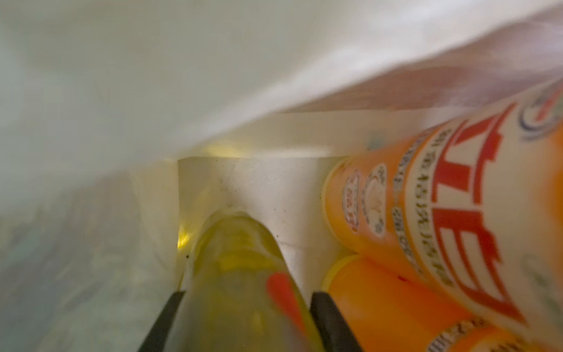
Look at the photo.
Which has the lower depth value, the spot at x=317, y=203 or the spot at x=421, y=196?
Answer: The spot at x=421, y=196
Distance between the spot at x=499, y=130 and the spot at x=461, y=133 please
Answer: 1.5 cm
From this vantage point, how far off is the spot at x=461, y=133?
Answer: 9.2 cm
I'm checking: the spot at x=232, y=166 further than 49 cm from the camera? Return a boolean.
Answer: False
Find the depth of the spot at x=516, y=156.
Answer: 7.1 cm
